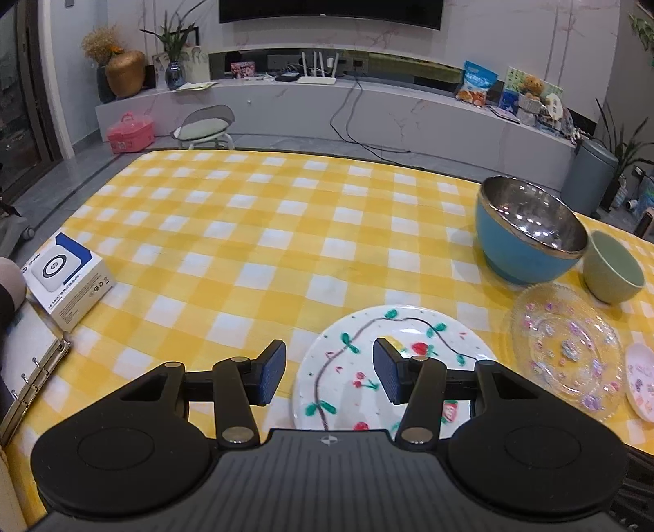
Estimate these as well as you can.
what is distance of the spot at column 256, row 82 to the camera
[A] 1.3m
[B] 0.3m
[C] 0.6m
[A]
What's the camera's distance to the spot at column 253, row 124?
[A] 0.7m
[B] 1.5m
[B]
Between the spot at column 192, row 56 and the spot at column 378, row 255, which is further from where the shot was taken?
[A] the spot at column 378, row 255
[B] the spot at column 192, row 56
[B]
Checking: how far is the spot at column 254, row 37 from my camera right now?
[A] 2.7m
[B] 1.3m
[B]
